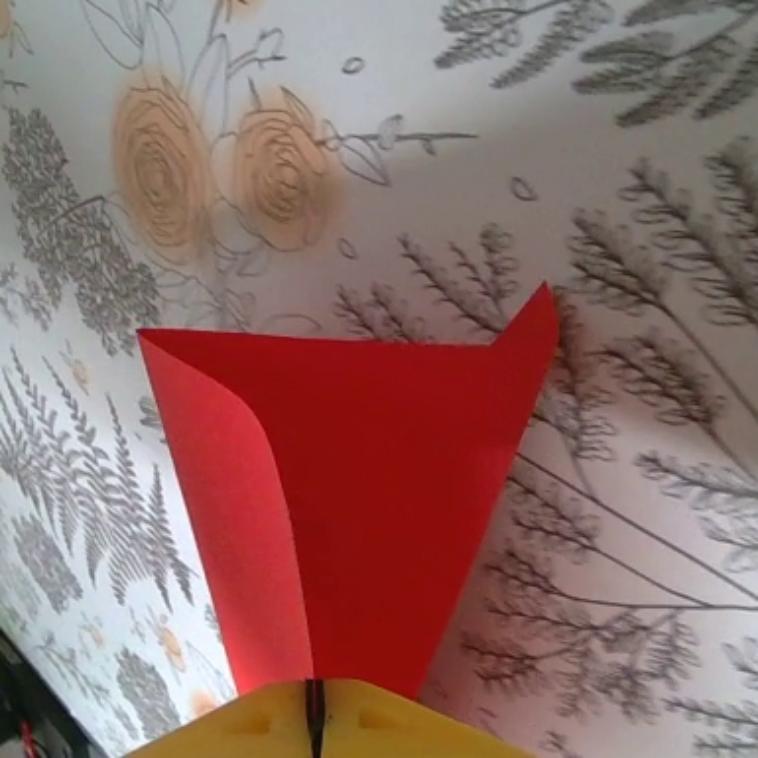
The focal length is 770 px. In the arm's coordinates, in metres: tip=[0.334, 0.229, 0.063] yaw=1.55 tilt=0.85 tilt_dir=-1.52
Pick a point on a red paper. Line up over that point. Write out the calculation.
Red paper: at (345, 465)
Where the gripper would land: (557, 539)
Gap right in the picture ≈ -0.013 m
Gap up in the picture ≈ 0.024 m
Picture right, in the arm's axes = (cos(yaw), sin(yaw)) = (cos(1.55), sin(1.55)) = (0.021, 1.000)
Picture up, in the arm's axes = (-sin(yaw), cos(yaw)) = (-1.000, 0.021)
Move = gap right * picture right + gap up * picture up = -0.013 * (0.021, 1.000) + 0.024 * (-1.000, 0.021) = (-0.024, -0.012) m
Goal = tip + move = (0.334, 0.229) + (-0.024, -0.012) = (0.310, 0.217) m
Length of the move = sqrt((-0.024)^2 + (-0.012)^2) = 0.027 m
Lined up before moving (within 0.02 m)? 0.027 >= 0.02, so no
